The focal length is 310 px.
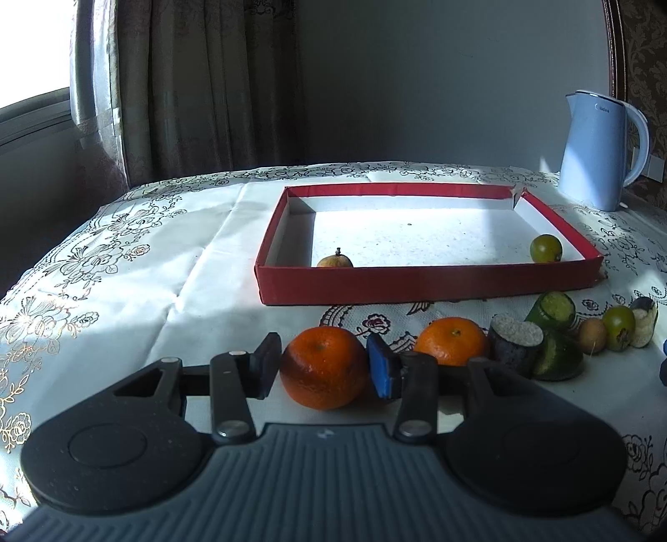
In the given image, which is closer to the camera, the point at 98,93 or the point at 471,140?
the point at 98,93

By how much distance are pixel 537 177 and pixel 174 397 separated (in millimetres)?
735

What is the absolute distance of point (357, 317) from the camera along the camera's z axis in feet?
0.703

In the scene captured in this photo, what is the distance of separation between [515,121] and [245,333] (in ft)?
4.081

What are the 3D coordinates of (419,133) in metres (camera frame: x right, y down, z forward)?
(0.371, -0.520, 1.116)

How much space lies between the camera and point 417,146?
1.145 metres

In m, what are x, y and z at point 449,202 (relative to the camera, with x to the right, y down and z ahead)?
(0.157, -0.078, 0.367)

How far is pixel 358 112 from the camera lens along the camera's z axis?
114.5cm

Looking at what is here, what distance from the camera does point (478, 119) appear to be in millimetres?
1009

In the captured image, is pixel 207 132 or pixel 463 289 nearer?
pixel 463 289

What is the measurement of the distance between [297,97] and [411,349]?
4.076 ft

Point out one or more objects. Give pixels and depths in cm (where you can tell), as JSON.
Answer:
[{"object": "blue kettle", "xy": [596, 150]}, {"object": "small brown fruit", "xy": [592, 336]}, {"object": "table", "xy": [125, 292], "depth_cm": 24.2}, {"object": "green round fruit", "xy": [620, 327]}, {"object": "brown stemmed fruit", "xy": [334, 261], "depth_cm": 22.9}, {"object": "orange", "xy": [324, 367], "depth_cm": 12.7}]

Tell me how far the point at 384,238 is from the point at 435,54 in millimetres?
1065

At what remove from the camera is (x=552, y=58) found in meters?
0.749

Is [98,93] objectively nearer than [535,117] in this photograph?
Yes

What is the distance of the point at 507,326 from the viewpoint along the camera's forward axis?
15.4 centimetres

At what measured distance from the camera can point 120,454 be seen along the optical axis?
43mm

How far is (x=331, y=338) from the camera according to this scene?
0.136 metres
